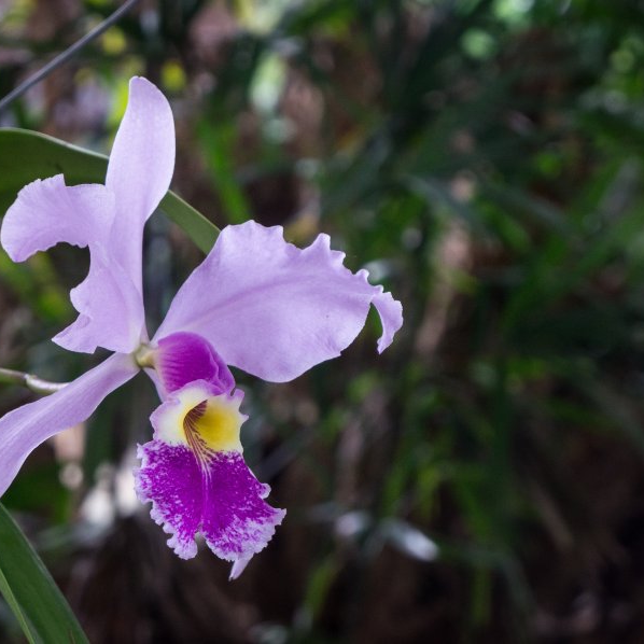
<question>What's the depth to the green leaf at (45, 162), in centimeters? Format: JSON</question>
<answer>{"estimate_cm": 44.1}</answer>
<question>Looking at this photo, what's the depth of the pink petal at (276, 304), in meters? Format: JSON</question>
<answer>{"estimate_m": 0.409}</answer>
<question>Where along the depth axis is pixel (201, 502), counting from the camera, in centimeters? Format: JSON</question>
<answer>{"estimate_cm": 40.4}</answer>
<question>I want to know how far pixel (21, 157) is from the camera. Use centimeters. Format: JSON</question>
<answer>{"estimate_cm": 44.1}</answer>
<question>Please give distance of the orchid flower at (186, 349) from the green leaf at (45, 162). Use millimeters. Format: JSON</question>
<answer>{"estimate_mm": 83}</answer>
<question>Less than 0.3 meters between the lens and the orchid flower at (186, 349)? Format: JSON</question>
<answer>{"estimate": false}</answer>
